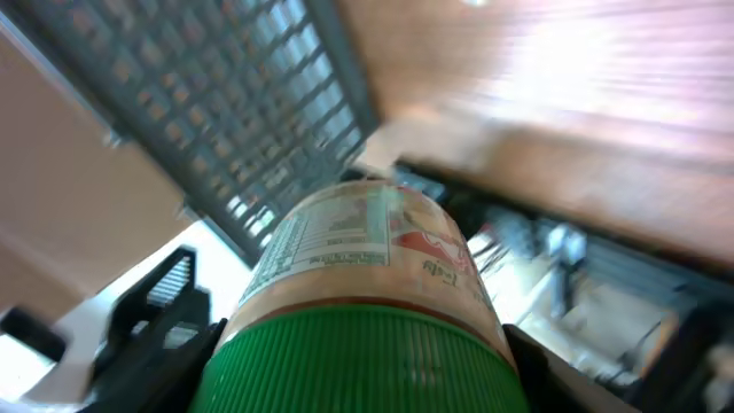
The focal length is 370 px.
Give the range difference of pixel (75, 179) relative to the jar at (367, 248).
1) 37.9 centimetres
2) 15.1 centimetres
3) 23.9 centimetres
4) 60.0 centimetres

4) 60.0 centimetres

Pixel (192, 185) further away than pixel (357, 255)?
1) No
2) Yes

2) Yes

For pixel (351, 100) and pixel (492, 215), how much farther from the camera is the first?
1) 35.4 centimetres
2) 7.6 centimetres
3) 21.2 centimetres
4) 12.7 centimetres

2) 7.6 centimetres

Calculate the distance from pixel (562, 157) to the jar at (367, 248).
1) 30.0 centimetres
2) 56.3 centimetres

1) 30.0 centimetres

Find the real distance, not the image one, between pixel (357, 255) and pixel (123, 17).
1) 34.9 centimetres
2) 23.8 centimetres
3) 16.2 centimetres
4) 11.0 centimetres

1) 34.9 centimetres

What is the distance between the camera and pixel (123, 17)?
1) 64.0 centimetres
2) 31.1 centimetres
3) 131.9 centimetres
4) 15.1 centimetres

2) 31.1 centimetres

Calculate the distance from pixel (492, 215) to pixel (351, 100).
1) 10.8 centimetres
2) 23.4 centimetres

2) 23.4 centimetres

